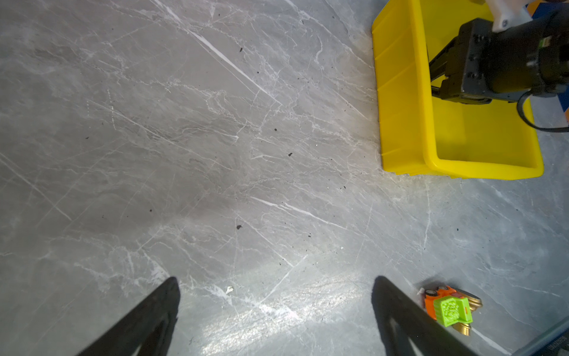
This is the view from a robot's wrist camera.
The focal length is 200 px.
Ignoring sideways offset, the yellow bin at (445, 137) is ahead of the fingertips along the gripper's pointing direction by 233 millimeters.
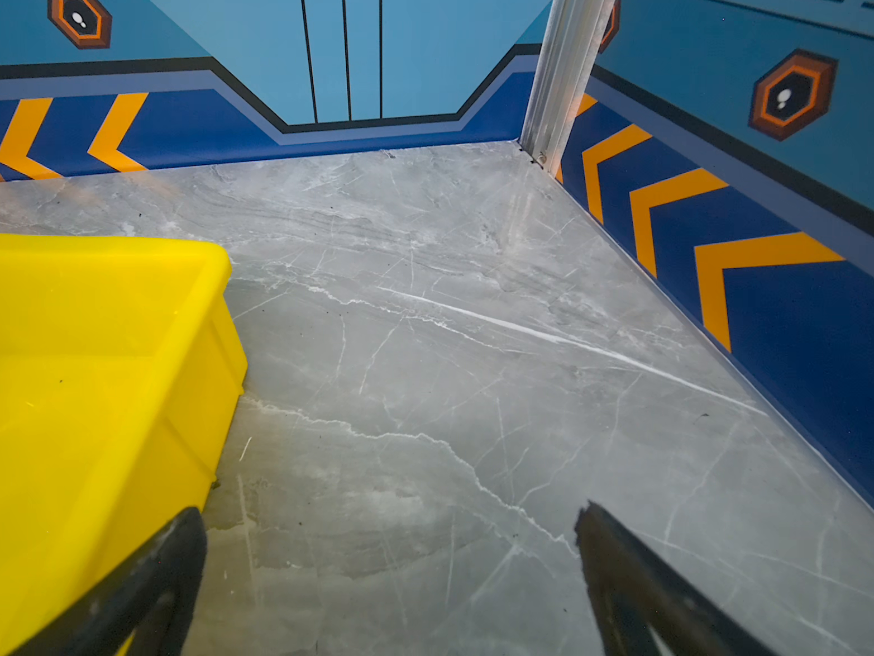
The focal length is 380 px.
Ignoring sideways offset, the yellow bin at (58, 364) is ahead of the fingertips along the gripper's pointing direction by 110 millimeters.
